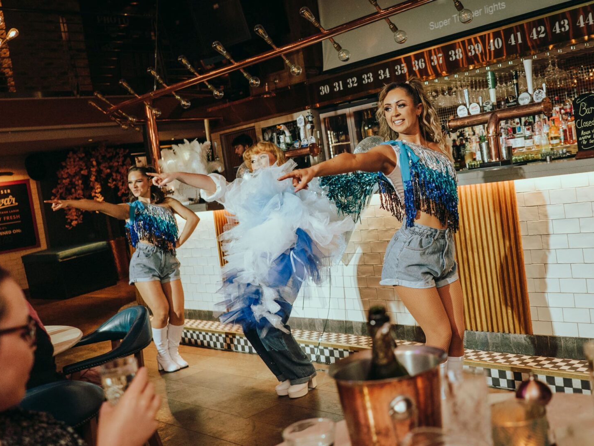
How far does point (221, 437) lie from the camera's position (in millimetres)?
3202

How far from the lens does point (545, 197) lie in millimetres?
3356

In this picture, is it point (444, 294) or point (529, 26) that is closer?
point (444, 294)

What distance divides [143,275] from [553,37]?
13.1 feet

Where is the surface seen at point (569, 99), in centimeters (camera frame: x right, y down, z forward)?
(251, -113, 521)

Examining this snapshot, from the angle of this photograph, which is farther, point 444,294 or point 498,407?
point 444,294

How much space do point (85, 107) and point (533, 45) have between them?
610cm

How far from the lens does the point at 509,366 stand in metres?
3.31

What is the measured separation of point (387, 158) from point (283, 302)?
133cm

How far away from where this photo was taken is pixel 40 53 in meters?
9.09

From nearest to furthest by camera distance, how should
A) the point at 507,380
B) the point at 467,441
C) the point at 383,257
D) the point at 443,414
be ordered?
the point at 467,441
the point at 443,414
the point at 507,380
the point at 383,257

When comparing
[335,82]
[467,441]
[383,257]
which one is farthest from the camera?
[335,82]

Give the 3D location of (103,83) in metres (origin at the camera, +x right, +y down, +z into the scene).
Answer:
(-3.38, -2.43, 9.82)

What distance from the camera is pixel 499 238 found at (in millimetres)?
3559

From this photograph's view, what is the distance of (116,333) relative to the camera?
10.5 feet

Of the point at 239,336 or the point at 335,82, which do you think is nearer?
the point at 239,336

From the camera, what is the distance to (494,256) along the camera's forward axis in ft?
11.8

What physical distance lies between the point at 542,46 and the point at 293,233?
324 cm

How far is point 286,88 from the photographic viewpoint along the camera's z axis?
277 inches

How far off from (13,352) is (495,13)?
17.2 ft

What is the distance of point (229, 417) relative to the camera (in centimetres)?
349

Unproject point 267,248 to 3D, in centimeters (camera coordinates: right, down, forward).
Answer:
(-17, 15, 327)

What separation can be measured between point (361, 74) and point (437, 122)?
3727 millimetres
